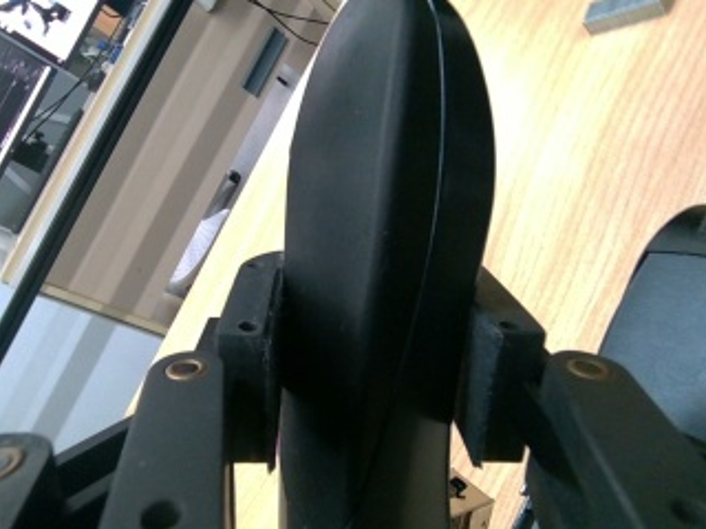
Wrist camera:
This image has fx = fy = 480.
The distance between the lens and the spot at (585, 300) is 208 millimetres.
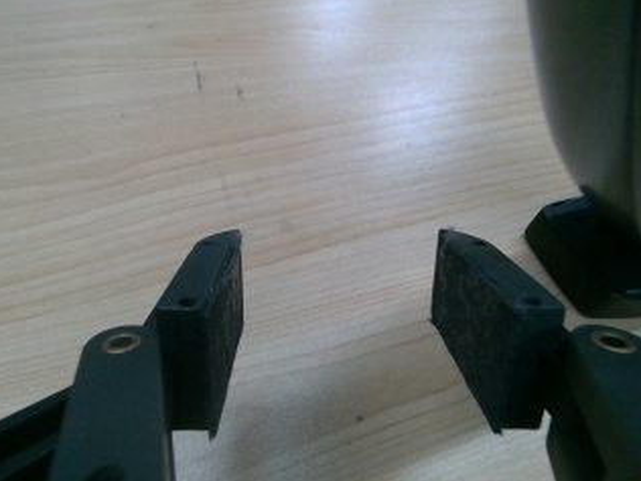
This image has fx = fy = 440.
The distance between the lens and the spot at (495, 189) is 208 millimetres.
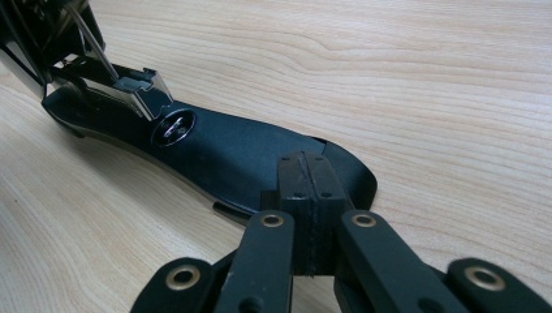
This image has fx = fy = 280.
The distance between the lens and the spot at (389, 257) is 54 millimetres.
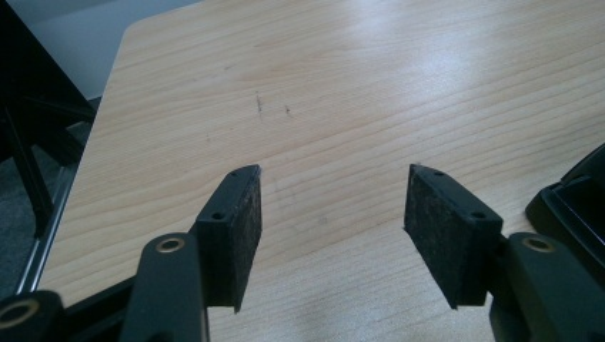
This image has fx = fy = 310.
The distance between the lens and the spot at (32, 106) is 1047 millimetres.
